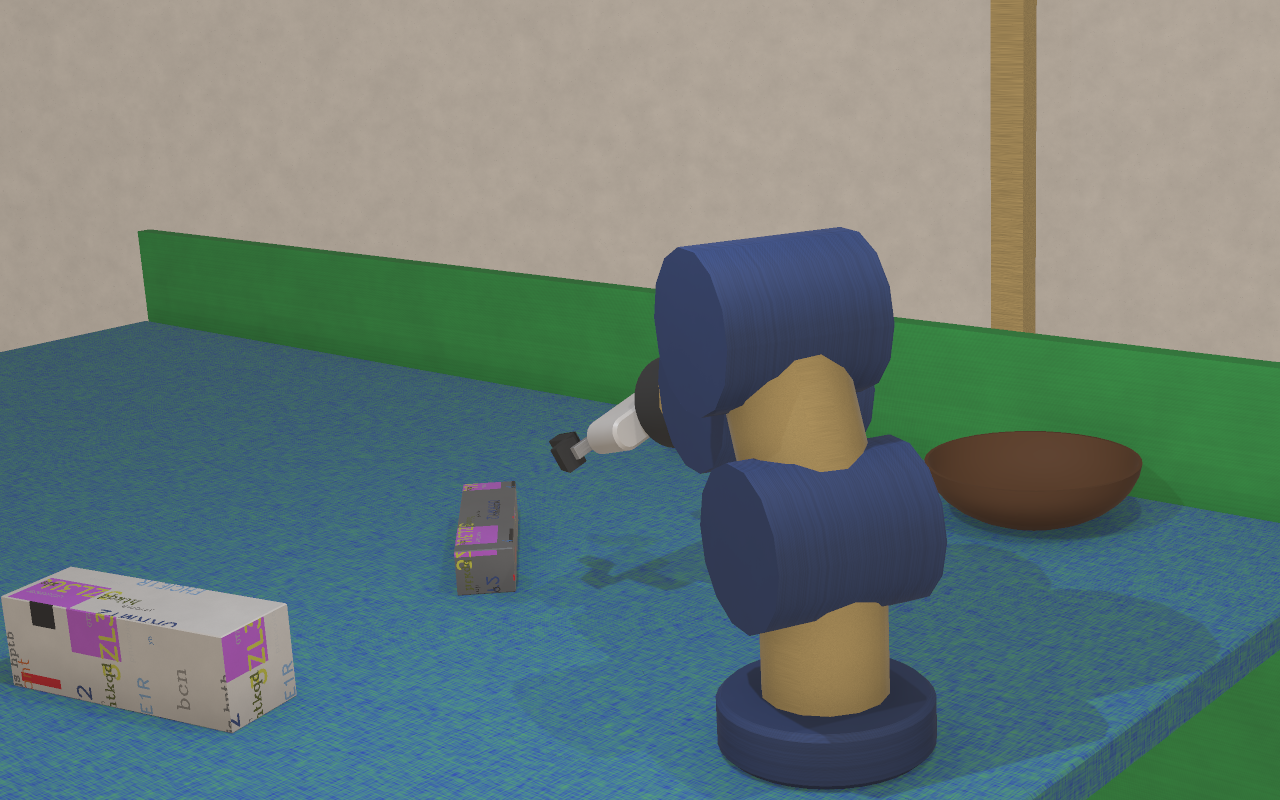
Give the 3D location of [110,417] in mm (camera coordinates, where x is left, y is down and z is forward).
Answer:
(593, 20, 1992)

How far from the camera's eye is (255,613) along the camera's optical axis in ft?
3.86

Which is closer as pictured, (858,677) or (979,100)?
(858,677)

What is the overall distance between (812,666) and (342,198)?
321.4cm

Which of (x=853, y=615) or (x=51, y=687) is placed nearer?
(x=853, y=615)

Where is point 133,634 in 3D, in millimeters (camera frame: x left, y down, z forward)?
(336, 155, 1178)

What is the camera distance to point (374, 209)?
4.09 meters

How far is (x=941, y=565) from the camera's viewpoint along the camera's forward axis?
104.6 centimetres

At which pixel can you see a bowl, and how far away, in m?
(1033,471), 1.557 m

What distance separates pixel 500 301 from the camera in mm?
2037

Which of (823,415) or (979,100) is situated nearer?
(823,415)

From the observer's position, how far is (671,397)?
1.21 meters

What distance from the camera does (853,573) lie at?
3.347ft

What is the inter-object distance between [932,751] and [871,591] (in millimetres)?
114

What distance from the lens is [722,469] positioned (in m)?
1.05

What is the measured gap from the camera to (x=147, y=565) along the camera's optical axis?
1490mm

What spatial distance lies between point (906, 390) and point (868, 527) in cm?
67.9

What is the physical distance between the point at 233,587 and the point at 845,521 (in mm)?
611
